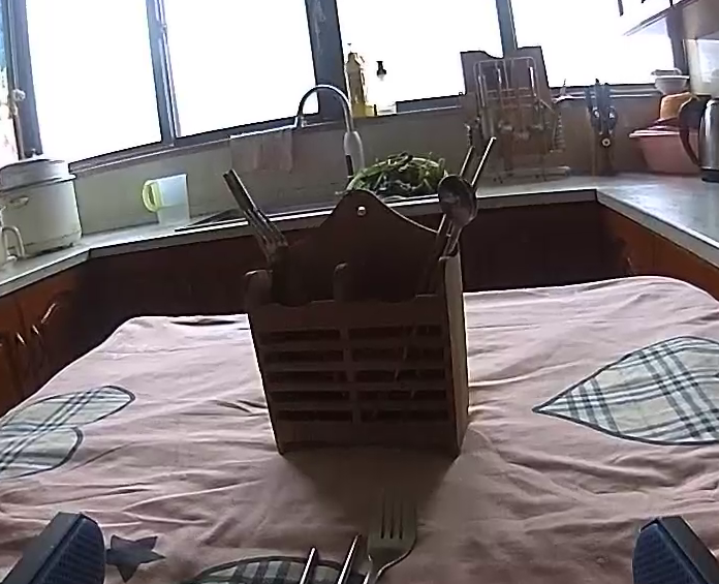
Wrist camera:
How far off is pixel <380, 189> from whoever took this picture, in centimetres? Roughly 182.0 cm
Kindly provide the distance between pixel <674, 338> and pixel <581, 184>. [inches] Roughly 45.8 in
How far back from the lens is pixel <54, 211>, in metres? Roughly 1.850 m
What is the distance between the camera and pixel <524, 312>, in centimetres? Roughly 74.1 cm
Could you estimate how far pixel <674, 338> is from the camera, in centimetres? Roughly 56.1 cm
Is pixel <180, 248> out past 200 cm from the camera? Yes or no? No
